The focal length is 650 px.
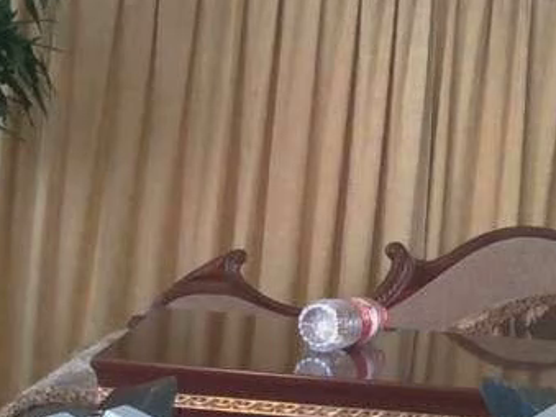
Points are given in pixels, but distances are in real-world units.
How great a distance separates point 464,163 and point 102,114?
159.2 cm

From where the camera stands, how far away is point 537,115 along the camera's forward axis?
289.8cm

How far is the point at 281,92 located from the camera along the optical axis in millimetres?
2816

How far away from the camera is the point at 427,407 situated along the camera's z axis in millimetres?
642

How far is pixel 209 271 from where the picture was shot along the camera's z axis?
221.5cm

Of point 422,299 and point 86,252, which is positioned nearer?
point 422,299

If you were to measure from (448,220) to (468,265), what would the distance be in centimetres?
60.2

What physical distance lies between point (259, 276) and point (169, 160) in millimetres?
629

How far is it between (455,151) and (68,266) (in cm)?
174.5

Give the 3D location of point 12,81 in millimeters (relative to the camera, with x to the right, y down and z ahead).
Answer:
(-941, -449, 2338)

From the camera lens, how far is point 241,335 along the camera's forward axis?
2.697 feet

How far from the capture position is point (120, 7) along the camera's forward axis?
2.800 meters

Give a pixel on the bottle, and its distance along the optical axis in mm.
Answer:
(341, 324), 754 mm

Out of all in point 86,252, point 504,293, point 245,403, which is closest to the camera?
point 245,403

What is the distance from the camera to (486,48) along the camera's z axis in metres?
2.914

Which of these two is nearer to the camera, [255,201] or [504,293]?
[504,293]

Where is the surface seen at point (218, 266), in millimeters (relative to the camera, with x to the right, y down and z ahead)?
(-202, 202, 2227)

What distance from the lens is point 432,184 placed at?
2.835 m
